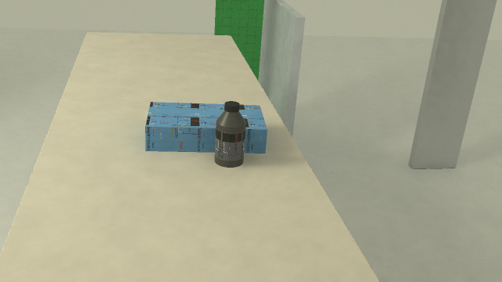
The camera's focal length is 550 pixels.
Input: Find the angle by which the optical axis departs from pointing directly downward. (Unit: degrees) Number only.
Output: 66
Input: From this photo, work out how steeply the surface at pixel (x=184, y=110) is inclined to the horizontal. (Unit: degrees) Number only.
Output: 0
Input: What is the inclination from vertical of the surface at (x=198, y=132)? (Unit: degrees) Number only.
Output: 0
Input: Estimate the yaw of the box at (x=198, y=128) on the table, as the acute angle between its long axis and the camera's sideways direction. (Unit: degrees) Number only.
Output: 5
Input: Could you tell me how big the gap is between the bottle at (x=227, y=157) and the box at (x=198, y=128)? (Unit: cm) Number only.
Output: 0.9
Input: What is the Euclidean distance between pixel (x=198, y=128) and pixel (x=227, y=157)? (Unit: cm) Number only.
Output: 9.8
